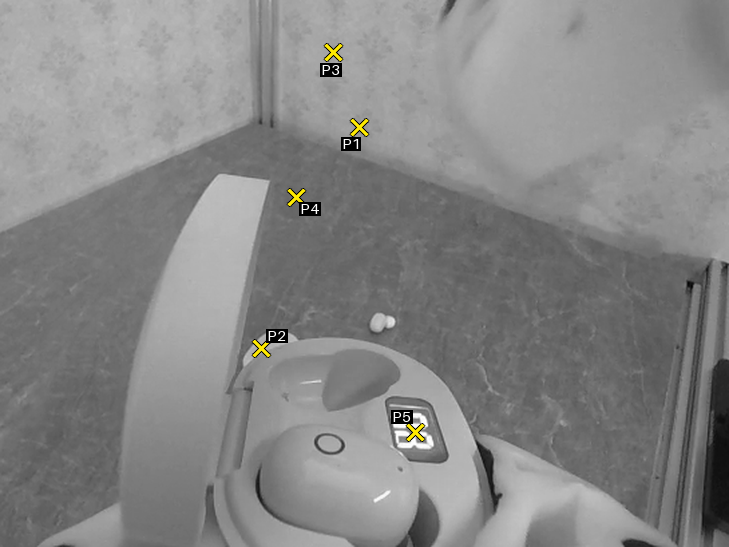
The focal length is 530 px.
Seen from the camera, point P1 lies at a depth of 879 mm.
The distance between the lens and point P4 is 724 mm.
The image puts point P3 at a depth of 836 mm.
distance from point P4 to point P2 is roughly 316 mm
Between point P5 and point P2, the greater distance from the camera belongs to point P2.
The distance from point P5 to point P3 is 843 mm.
